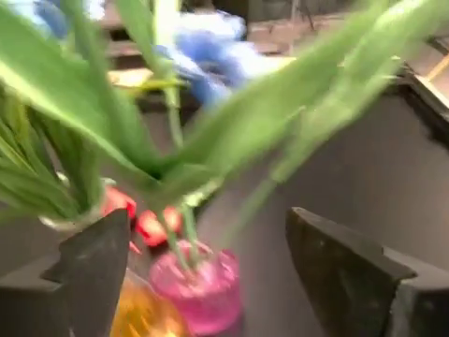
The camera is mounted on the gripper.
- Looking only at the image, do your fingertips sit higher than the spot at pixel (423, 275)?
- Yes.
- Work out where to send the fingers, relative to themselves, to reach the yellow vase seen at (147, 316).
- You'd move 1.3 inches to the left, 3.3 inches down and 1.4 inches forward.
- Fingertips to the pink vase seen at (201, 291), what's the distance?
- Looks like 4.8 inches.
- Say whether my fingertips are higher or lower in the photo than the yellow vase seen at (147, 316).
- In the photo, the fingertips appear higher than the yellow vase seen at (147, 316).
